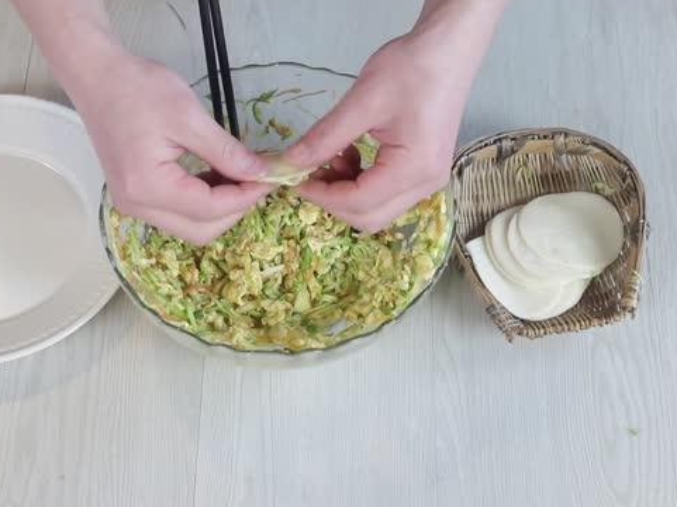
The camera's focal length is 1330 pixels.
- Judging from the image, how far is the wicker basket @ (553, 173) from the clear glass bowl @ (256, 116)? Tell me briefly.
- roughly 9.7 inches
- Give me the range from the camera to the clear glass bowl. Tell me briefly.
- Close to 40.5 inches.
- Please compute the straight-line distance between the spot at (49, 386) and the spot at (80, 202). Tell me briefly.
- 6.1 inches
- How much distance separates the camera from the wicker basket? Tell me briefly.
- Somewhere near 42.1 inches.
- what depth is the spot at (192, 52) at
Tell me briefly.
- Maybe 46.3 inches.
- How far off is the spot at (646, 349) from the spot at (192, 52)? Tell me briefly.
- Somewhere around 18.2 inches.
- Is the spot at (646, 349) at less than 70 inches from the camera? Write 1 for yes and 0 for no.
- 1
